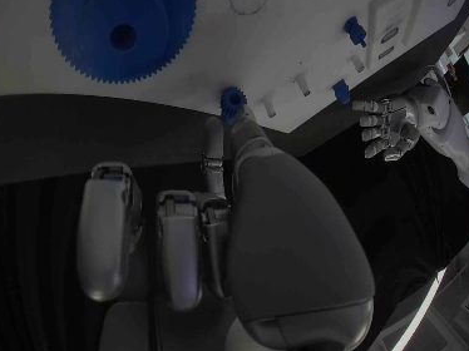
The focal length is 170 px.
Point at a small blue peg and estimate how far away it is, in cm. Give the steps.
Position in the image: (233, 103)
Opposite edges: (222, 114), (240, 89)
Apparent size = √((240 - 222)² + (114 - 89)²) = 31 px
Real size ≈ 2.3 cm
Depth = focal length · real size / apparent size = 170 · 2.3 / 31 = 12.6 cm
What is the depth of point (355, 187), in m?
0.693
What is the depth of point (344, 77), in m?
0.190
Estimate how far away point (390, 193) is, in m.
0.667
